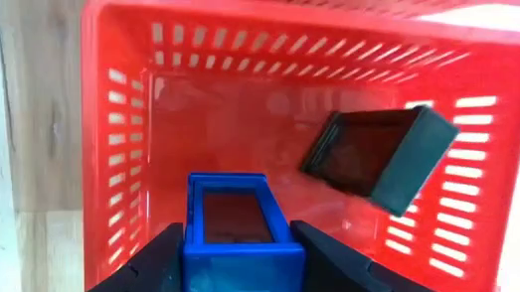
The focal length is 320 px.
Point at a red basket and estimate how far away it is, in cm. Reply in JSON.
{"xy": [219, 77], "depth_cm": 14.7}
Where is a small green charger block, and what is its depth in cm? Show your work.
Pixel: (380, 148)
Opposite edges: (353, 193), (402, 110)
Size in pixels = sqrt((402 - 353)^2 + (193 - 110)^2) = 96 px
Actual size: about 3.3 cm
Distance from the camera = focal length * actual size / size in pixels = 320 * 3.3 / 96 = 11.0 cm
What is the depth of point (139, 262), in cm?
7.5
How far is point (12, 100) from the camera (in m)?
0.141
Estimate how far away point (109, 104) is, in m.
0.102
